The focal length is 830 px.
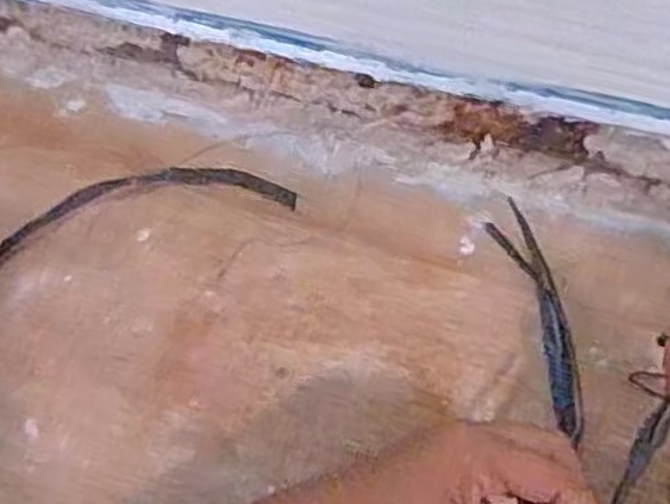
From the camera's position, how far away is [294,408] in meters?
0.45

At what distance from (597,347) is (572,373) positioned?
0.02m

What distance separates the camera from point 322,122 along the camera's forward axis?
1.821ft

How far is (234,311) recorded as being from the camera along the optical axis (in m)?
0.48

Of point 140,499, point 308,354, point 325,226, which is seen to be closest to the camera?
point 140,499

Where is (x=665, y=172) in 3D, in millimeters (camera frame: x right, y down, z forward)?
(203, -50, 517)

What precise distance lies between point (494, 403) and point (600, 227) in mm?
140

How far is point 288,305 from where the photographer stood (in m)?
0.48

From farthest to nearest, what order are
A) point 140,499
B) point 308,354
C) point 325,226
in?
1. point 325,226
2. point 308,354
3. point 140,499

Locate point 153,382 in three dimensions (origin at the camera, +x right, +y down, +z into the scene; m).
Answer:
(-0.100, 0.071, 0.456)

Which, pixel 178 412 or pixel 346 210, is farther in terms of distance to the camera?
pixel 346 210

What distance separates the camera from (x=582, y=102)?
49.2cm

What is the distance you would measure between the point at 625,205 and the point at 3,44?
45.4 centimetres

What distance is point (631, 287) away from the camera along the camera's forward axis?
49.2cm

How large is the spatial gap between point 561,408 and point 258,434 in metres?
0.16

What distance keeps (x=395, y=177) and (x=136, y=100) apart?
0.635ft

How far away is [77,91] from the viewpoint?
1.897 ft

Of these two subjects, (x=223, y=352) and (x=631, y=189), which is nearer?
(x=223, y=352)

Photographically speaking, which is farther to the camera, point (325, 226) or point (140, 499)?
point (325, 226)

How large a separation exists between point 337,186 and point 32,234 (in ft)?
0.63

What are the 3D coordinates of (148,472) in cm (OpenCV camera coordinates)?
(-9.5, 11.1, 42.7)

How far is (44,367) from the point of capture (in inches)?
18.15

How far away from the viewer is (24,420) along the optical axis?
0.44m
